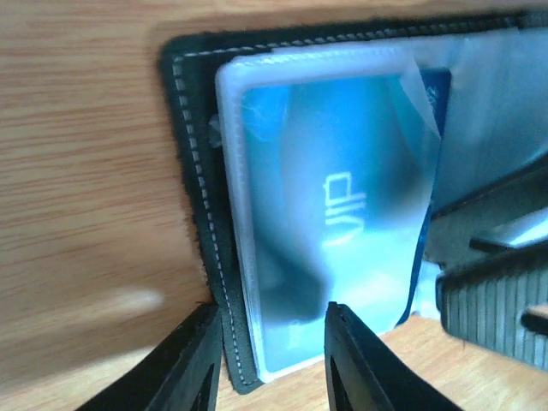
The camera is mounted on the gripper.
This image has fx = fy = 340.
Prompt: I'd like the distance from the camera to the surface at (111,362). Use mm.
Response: approximately 88 mm

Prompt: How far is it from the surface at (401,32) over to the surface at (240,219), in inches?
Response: approximately 2.5 in

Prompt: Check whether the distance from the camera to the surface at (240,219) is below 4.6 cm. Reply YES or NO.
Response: NO

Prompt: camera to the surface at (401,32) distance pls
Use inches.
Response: approximately 3.4 in

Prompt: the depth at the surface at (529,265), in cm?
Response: approximately 6.7 cm

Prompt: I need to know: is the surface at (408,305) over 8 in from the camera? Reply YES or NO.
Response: NO

